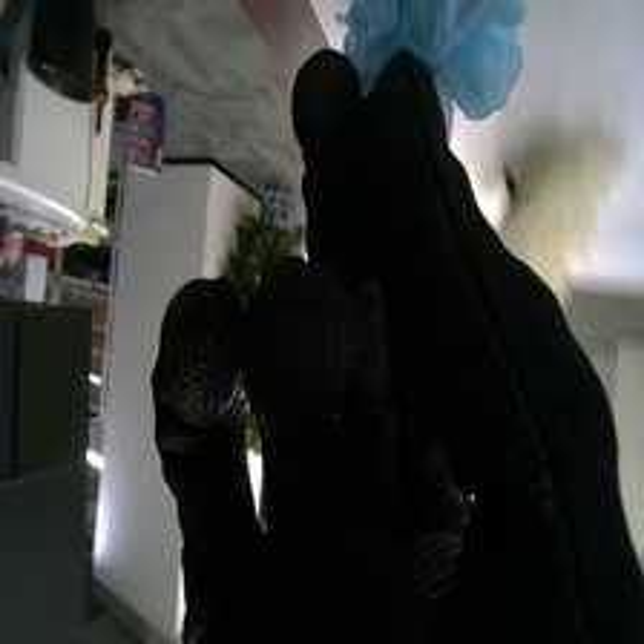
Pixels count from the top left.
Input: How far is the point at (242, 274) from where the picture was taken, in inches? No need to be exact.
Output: The camera is 99 in from the point at (242, 274).
